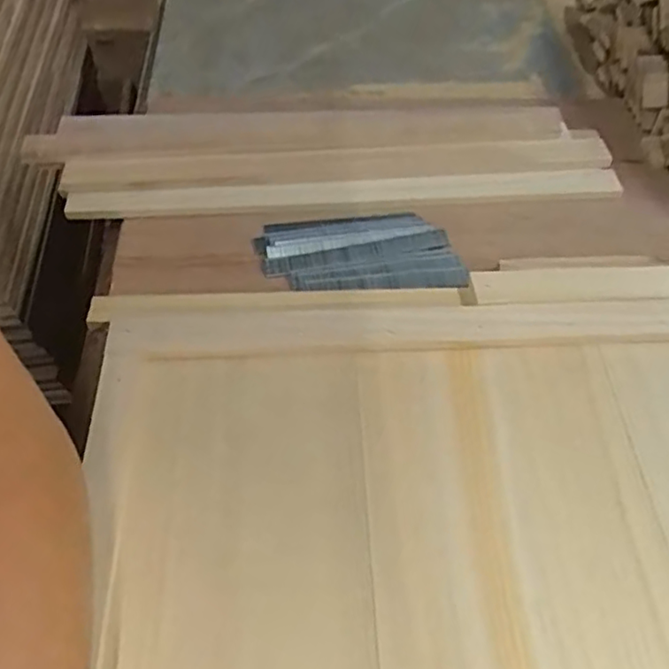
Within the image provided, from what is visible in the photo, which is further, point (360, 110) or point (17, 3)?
point (17, 3)

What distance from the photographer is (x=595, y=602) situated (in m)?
0.311

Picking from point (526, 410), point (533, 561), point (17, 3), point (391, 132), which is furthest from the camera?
point (17, 3)

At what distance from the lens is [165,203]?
48.0 cm

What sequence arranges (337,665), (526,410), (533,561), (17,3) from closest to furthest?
(337,665)
(533,561)
(526,410)
(17,3)

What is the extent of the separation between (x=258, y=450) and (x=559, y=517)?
0.166 meters

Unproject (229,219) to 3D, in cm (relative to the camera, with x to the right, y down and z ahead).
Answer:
(-7.9, -8.7, 47.9)

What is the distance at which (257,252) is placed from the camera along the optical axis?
0.458m

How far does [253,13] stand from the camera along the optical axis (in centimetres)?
66.4

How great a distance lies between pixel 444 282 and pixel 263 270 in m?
0.127

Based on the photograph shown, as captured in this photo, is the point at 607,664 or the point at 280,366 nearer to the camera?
the point at 607,664

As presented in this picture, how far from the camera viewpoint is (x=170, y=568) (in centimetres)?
31.6

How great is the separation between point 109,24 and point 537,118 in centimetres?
125.8

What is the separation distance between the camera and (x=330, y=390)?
1.252 feet

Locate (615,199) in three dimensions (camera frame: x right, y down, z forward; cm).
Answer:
(21.6, -10.4, 48.8)

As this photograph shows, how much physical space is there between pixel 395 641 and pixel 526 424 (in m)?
0.142

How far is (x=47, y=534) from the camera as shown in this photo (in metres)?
0.267

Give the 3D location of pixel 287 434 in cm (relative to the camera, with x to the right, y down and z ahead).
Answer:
(-2.7, 5.7, 36.5)

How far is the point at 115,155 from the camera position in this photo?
1.638 ft

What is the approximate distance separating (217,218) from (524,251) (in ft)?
0.739

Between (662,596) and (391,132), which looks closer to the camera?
(662,596)

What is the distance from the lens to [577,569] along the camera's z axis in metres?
0.320

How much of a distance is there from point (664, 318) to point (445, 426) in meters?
0.159
